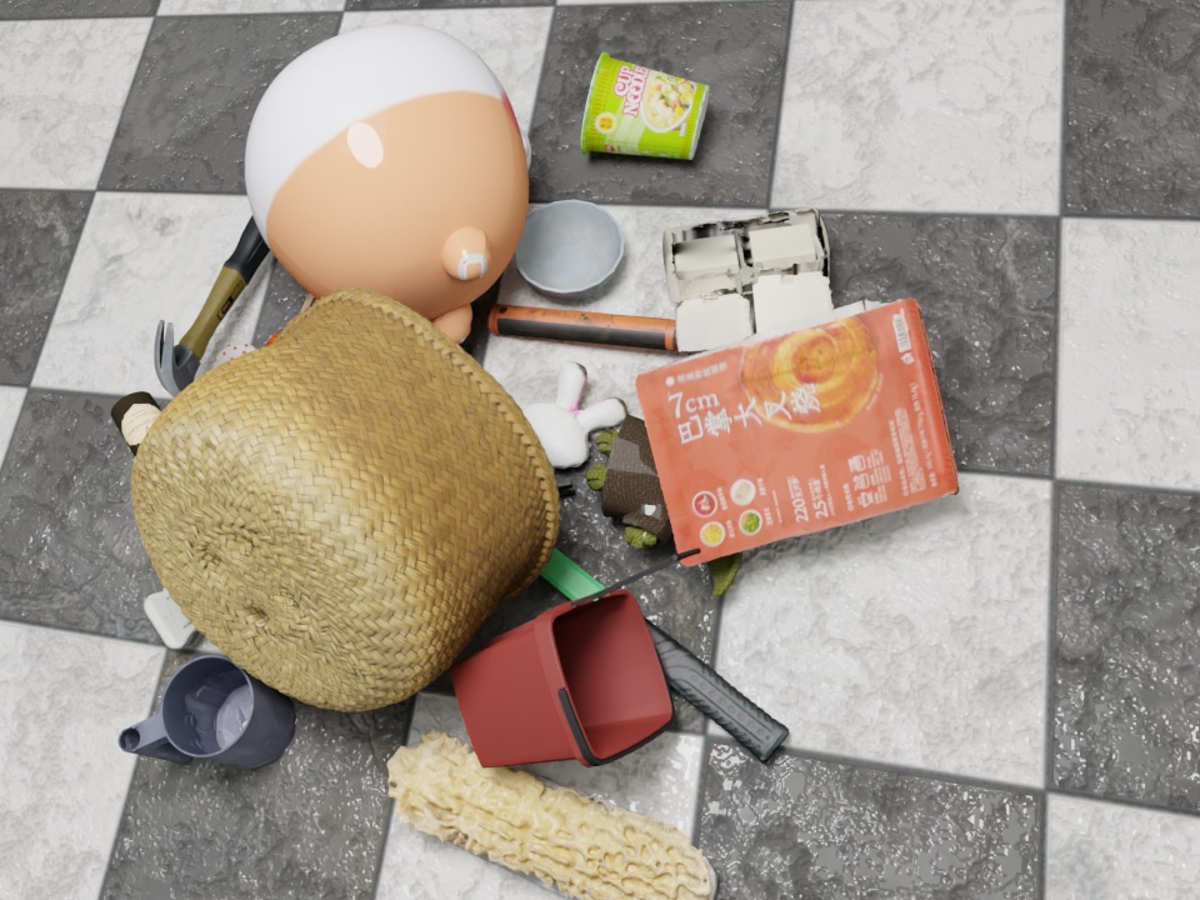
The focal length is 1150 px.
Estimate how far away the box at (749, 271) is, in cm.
101.6
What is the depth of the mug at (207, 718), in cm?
99.1
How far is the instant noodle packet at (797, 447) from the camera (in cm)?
90.4
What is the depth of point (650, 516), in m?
0.939
